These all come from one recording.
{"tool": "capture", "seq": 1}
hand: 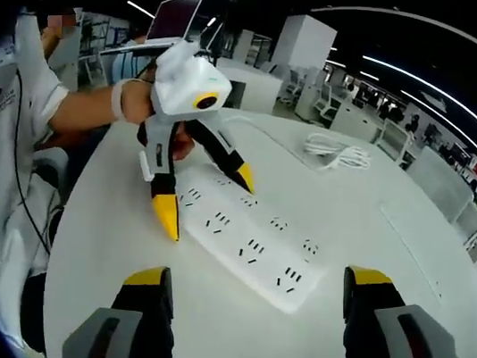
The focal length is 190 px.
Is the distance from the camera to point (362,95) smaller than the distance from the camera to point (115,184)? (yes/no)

no

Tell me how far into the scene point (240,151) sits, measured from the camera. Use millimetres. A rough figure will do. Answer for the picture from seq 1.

375 millimetres

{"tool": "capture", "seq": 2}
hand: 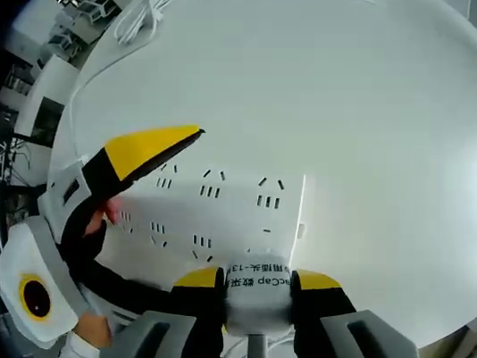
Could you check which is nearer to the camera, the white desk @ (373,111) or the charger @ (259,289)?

the charger

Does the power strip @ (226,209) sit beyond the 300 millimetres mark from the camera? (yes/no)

no

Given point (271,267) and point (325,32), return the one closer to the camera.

point (271,267)

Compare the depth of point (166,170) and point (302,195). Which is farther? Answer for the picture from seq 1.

point (302,195)

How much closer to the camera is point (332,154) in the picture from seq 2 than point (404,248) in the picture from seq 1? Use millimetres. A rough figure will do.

95 millimetres

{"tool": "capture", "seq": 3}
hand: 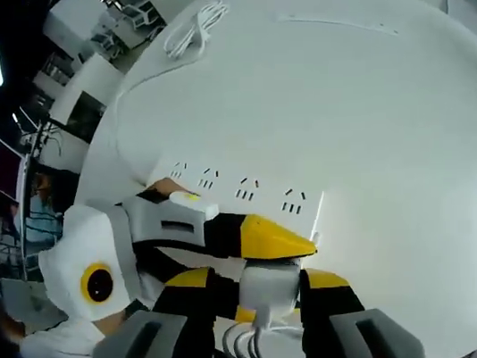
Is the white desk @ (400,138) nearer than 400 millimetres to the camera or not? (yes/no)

yes

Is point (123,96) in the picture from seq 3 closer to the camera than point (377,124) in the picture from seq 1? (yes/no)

yes

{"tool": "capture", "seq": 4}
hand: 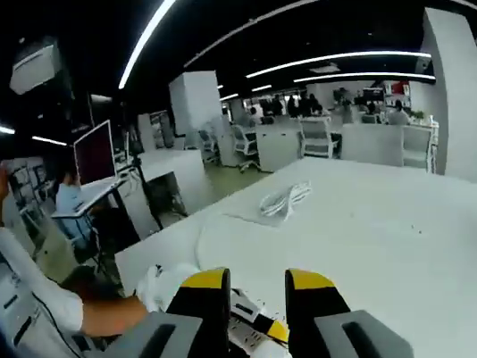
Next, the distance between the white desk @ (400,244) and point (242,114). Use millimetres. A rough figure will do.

5292 millimetres

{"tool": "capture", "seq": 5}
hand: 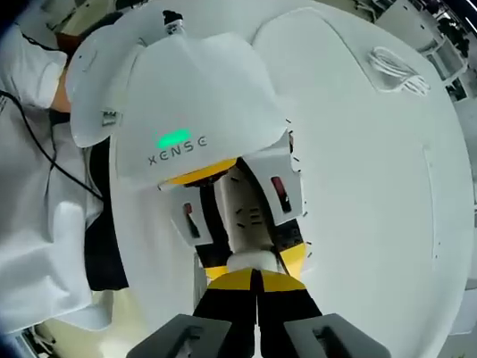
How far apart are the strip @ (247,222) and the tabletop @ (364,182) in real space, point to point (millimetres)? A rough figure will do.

186 millimetres

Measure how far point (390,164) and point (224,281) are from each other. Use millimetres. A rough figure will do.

313 millimetres

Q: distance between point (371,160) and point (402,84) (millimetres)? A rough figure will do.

215 millimetres

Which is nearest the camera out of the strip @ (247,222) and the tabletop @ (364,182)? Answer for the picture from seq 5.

the strip

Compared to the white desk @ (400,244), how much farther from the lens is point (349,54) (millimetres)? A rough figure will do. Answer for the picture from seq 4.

2869 millimetres

